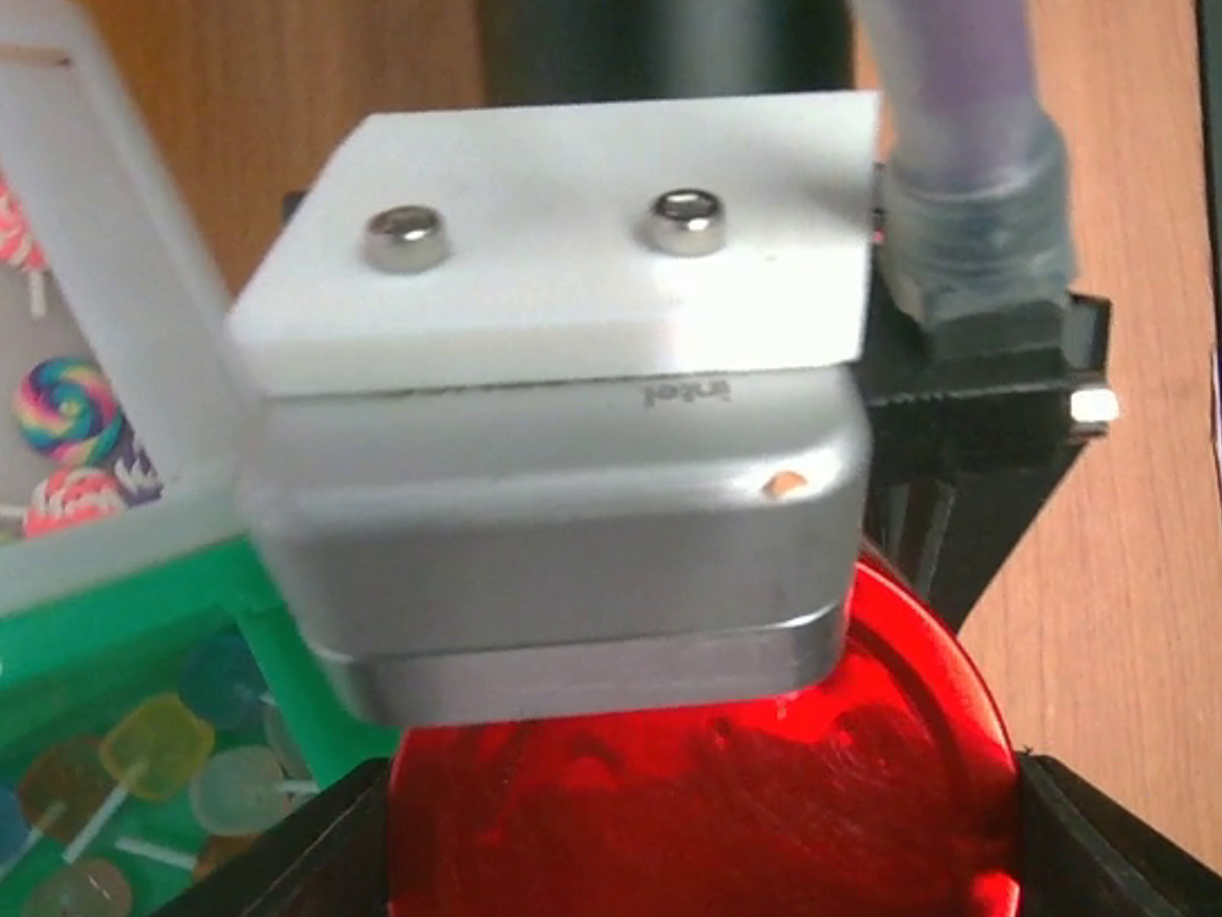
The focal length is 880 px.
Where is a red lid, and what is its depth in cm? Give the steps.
Location: (791, 861)
Edges: (391, 797), (1016, 797)
Apparent span = 1016 − 391 = 625 px
Real span ≈ 6.1 cm
Depth = focal length × real span / apparent span = 880 × 6.1 / 625 = 8.6 cm
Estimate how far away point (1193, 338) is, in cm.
21.2
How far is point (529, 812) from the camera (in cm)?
8.4
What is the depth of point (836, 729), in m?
0.085
